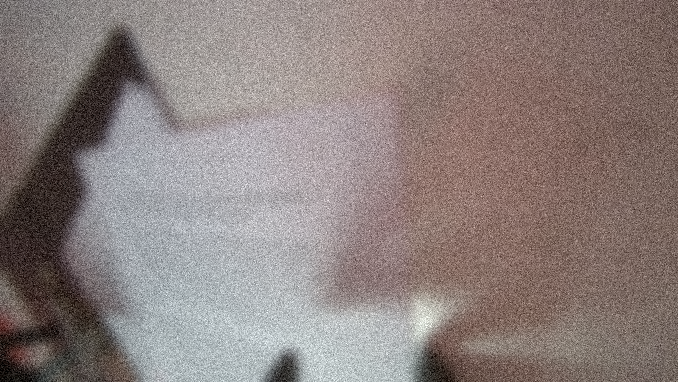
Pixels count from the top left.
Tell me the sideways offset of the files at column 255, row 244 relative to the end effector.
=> left 4.4 cm
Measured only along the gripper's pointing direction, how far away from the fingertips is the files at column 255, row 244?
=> 3.9 cm
